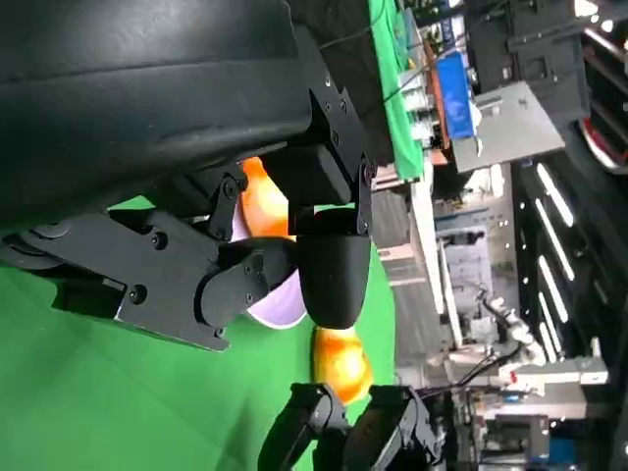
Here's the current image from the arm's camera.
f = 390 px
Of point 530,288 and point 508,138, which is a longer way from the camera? point 530,288
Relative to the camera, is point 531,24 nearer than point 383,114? nope
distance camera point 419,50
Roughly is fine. about 1.4 metres
